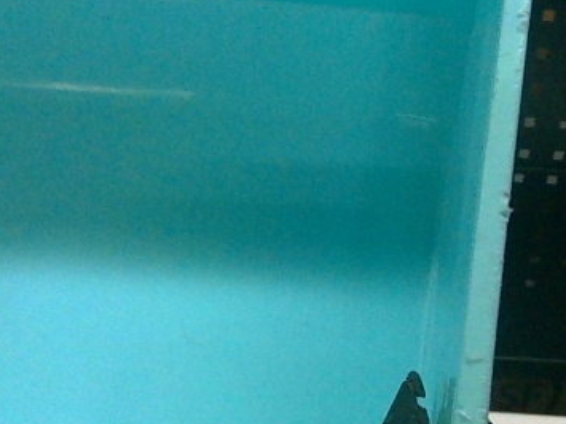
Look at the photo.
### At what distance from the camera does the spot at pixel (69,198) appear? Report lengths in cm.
19.8 centimetres.

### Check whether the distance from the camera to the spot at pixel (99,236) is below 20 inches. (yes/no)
Yes.

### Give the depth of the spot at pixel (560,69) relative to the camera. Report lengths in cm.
62.8 centimetres.

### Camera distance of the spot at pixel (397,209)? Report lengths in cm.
17.8 centimetres.

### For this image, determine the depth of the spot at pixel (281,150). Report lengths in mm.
189 millimetres.

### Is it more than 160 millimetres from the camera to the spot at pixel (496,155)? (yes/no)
No.

